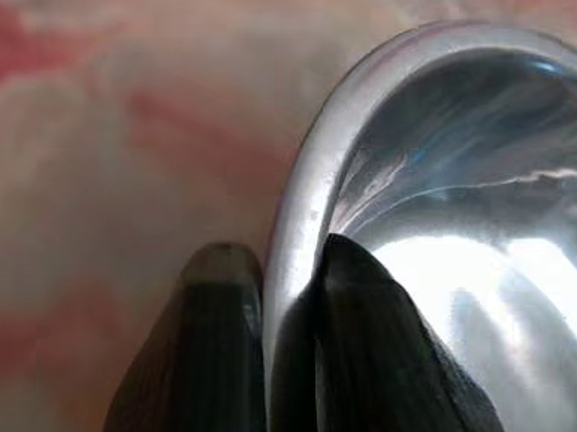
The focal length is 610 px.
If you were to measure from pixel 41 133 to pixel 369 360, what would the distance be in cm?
10.7

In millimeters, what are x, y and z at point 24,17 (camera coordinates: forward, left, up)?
(153, 69, 52)

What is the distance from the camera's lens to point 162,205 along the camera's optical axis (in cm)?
14.8

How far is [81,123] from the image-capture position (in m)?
0.148

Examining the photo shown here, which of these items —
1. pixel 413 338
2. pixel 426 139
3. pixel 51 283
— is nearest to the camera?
pixel 413 338

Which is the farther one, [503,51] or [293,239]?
[503,51]

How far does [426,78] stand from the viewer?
0.118 m

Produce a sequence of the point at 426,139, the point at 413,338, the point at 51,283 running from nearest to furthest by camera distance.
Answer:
the point at 413,338 → the point at 51,283 → the point at 426,139

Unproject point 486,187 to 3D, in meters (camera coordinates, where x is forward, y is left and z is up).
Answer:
(0.170, -0.053, 0.008)

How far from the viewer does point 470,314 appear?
16.1 cm

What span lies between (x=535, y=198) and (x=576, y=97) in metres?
0.031

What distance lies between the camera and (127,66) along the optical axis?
6.38 inches

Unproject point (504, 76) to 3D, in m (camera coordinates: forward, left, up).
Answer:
(0.138, -0.047, 0.031)

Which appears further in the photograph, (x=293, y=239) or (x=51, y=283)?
(x=51, y=283)

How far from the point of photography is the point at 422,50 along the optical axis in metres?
0.113

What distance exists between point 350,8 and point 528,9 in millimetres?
106

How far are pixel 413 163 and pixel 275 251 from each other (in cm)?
8.2

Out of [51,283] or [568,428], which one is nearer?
[51,283]

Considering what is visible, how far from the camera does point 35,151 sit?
13.9cm

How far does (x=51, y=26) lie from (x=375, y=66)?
96mm

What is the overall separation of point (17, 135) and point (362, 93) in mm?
85

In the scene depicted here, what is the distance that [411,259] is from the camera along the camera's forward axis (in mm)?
156

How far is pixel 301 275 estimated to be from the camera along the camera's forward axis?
82mm
